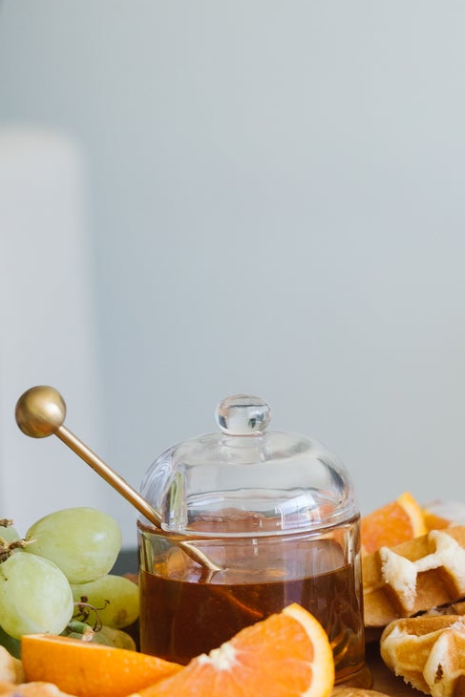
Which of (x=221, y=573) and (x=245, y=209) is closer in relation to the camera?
(x=221, y=573)

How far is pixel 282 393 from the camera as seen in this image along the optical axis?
2971mm

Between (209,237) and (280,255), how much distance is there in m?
0.15

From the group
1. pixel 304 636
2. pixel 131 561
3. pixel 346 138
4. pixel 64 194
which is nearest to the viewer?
pixel 304 636

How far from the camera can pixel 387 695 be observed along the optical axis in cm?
79

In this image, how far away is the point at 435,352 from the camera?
9.13 ft

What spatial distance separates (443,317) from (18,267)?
82 centimetres

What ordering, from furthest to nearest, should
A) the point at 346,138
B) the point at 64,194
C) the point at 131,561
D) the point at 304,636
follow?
the point at 346,138 > the point at 64,194 > the point at 131,561 > the point at 304,636

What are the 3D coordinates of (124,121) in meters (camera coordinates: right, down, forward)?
(-0.19, -0.41, 3.04)

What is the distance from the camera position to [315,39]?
9.24 feet

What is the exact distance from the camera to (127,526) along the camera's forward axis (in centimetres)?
283

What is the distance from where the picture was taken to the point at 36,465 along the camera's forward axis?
7.41 feet

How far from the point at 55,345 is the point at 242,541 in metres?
1.56

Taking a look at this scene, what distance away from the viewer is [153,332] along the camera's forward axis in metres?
3.09

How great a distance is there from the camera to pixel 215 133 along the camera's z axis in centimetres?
294

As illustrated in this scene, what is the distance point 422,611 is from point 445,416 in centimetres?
193

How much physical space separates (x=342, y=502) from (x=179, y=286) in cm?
221

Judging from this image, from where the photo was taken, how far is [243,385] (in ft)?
9.91

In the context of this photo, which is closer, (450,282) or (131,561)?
(131,561)

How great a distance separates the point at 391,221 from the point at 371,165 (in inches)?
3.9

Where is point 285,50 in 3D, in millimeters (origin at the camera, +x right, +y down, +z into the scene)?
(90, -507, 2849)

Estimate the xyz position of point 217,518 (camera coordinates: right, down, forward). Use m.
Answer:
(-0.01, 0.08, 0.82)

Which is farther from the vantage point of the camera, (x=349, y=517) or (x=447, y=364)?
(x=447, y=364)
